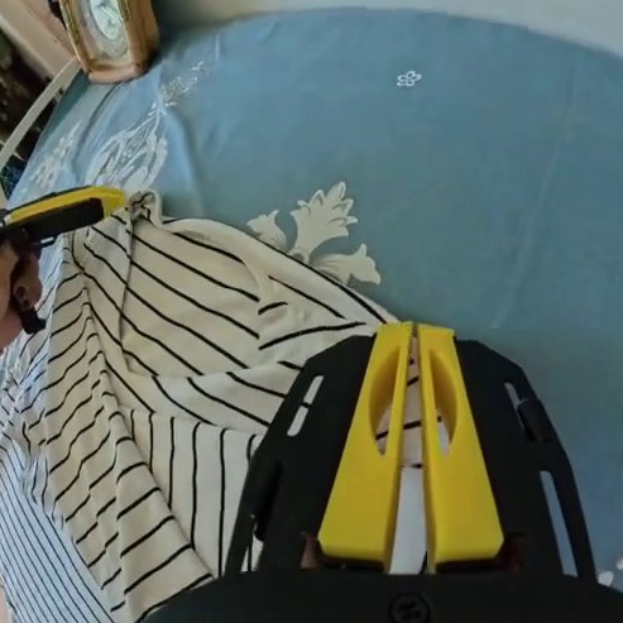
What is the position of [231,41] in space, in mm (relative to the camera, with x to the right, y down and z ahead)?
(-172, -473, 538)

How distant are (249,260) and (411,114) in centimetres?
20.7

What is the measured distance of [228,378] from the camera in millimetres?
288

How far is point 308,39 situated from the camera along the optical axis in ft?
1.421

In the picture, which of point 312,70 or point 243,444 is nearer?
point 243,444

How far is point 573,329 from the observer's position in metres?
0.192

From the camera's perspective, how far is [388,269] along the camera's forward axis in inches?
10.50

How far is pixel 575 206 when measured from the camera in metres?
0.213

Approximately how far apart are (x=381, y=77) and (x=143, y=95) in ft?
1.726

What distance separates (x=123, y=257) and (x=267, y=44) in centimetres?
37.5

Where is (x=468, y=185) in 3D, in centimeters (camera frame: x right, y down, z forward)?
(12.2, -10.6, 25.9)

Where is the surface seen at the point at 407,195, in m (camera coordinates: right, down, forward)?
(0.076, -0.098, 0.280)

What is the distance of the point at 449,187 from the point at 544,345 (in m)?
0.149

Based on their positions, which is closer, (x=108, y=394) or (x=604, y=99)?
(x=604, y=99)

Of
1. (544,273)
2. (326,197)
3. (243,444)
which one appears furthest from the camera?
(326,197)

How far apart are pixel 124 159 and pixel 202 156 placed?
0.711 ft

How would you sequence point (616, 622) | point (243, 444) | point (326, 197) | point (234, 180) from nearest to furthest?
point (616, 622)
point (243, 444)
point (326, 197)
point (234, 180)

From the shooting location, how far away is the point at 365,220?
290 millimetres

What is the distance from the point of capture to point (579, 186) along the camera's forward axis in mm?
216

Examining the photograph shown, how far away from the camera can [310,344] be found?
0.276 m

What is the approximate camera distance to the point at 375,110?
12.89 inches

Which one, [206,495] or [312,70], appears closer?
[206,495]

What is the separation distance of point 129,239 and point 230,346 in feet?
0.745
